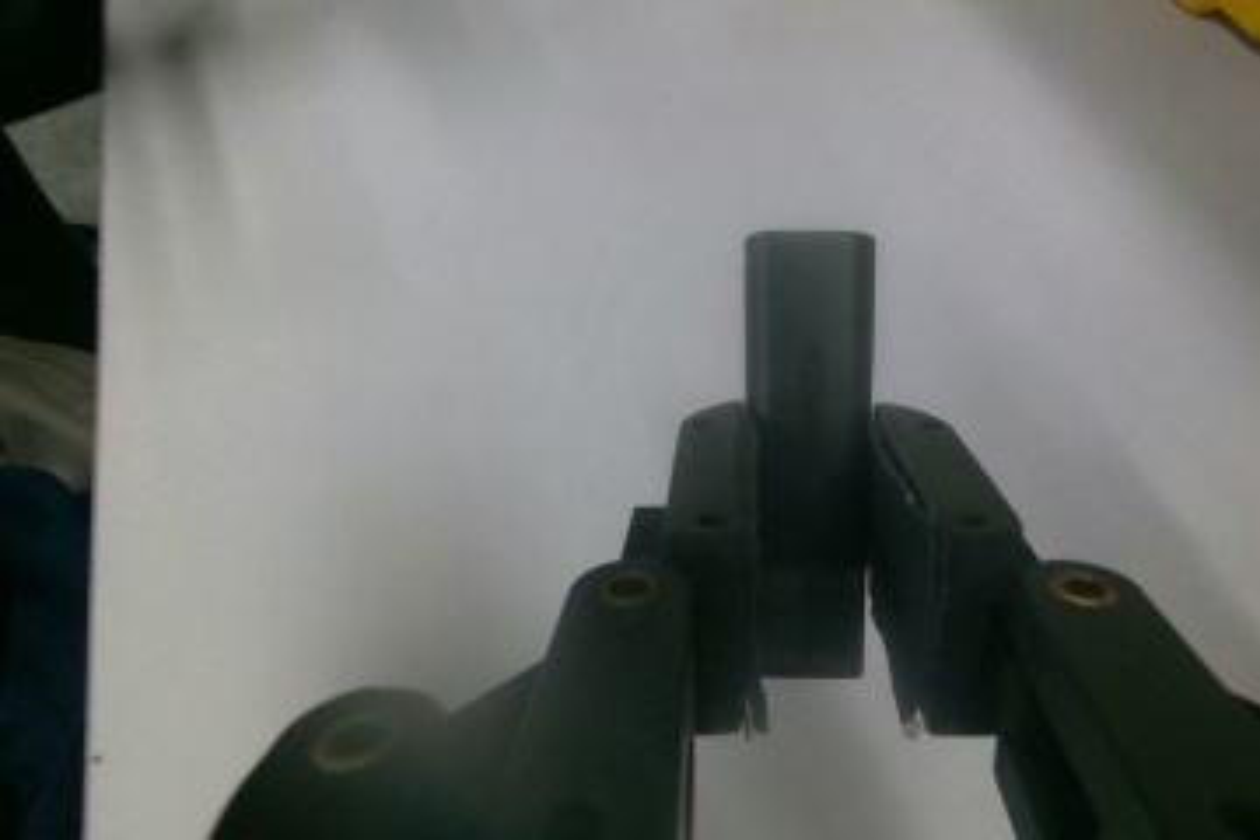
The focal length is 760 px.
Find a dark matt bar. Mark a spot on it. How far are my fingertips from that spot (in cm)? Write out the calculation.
Where the fingertips would meet: pixel (800, 463), depth ≈ 11.2 cm
Dark matt bar: pixel (810, 271), depth ≈ 9.2 cm
Forward = object depth - fingertip depth = 9.2 - 11.2 = -2.0 cm
Right of the fingertips ≈ 0.0 cm
Down from the fingertips ≈ -2.4 cm
Distance = √(forward² + right² + down²) = √((-2.0)² + 0.0² + (-2.4)²) = 3.1 cm
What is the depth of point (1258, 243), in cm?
19.8
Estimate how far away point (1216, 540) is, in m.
0.17
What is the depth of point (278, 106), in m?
0.28
